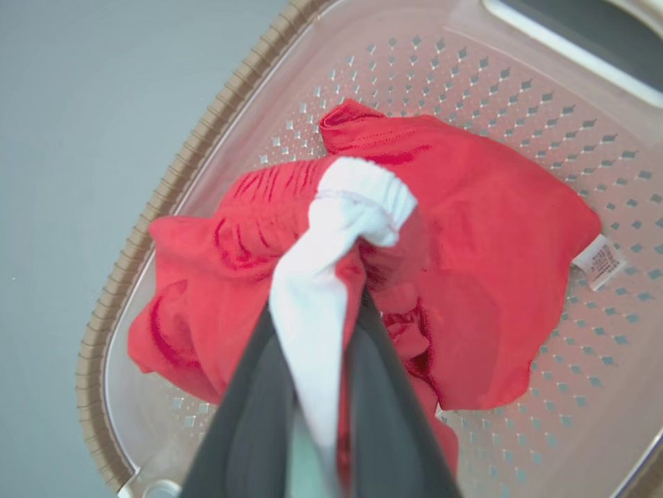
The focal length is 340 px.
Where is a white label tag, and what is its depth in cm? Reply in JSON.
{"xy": [599, 261], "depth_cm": 22.6}
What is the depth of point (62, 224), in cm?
36.9
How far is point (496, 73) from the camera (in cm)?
19.3
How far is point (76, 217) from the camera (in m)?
0.366
